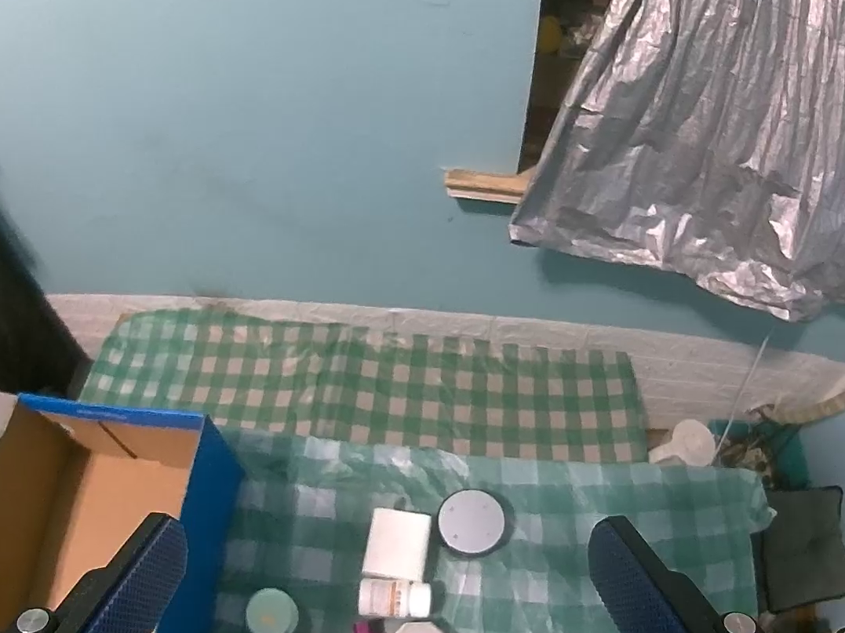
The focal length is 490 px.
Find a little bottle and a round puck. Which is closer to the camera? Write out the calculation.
Little bottle: pixel (396, 598), depth ≈ 35.7 cm
Round puck: pixel (472, 522), depth ≈ 39.4 cm
Depths: 35.7 < 39.4
Closer: little bottle
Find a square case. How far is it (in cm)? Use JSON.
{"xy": [400, 543], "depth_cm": 38.6}
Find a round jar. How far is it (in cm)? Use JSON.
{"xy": [272, 616], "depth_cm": 32.0}
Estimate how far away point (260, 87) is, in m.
0.57
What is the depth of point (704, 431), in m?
0.94
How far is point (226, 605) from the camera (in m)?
0.38
